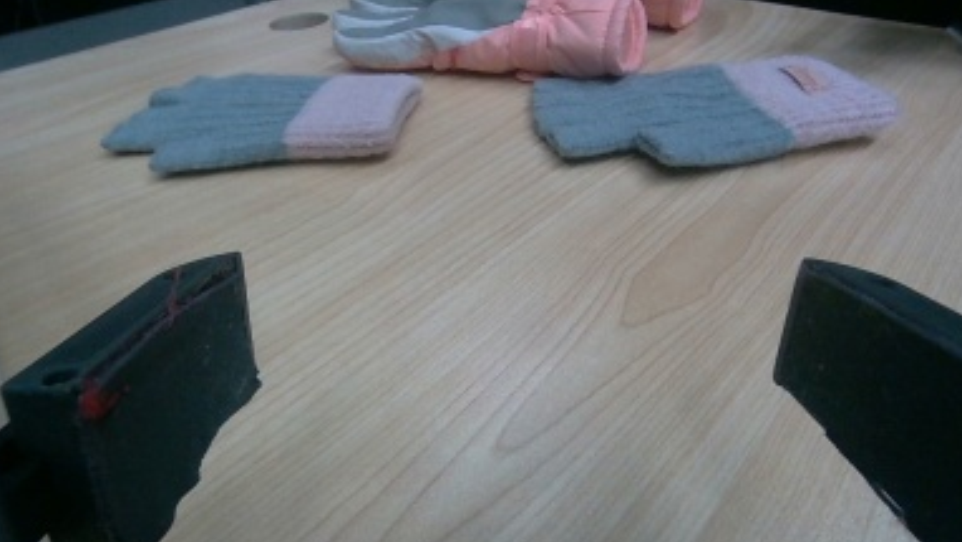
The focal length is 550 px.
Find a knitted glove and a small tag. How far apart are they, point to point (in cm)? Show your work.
Knitted glove: pixel (708, 114), depth: about 25.8 cm
Small tag: pixel (807, 76), depth: about 27.5 cm
Difference in the image plane: about 6.3 cm
Depth difference = 27.5 - 25.8 = 1.7 cm
Total distance = sqrt(difference in the image plane^2 + depth difference^2) = sqrt(6.3^2 + 1.7^2) = 6.5 cm
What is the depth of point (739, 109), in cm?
25.8
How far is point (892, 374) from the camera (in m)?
0.069
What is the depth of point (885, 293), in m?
0.074
